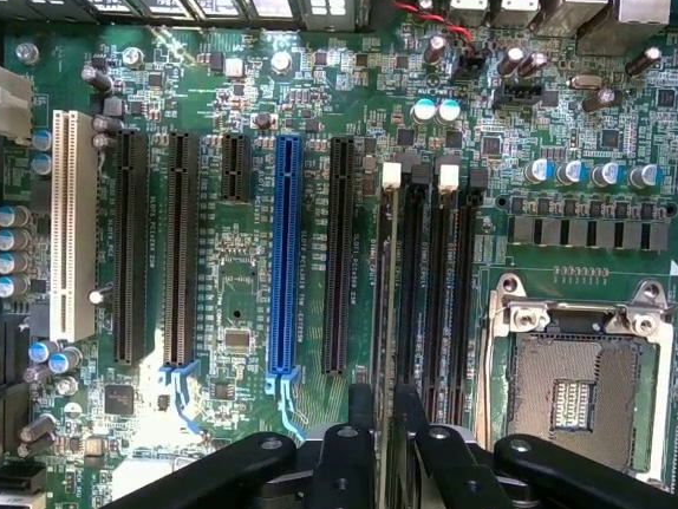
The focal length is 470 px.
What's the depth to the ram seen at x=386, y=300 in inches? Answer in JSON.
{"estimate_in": 7.2}
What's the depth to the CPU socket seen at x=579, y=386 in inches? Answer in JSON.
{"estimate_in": 7.1}
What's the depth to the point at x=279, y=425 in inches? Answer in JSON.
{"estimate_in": 7.4}
